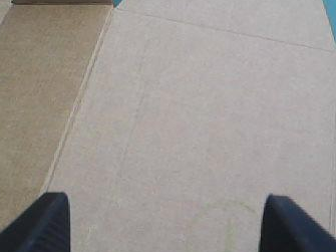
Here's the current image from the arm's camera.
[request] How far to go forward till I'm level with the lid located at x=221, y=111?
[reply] 23.3 cm
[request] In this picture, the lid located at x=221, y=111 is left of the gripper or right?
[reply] Right
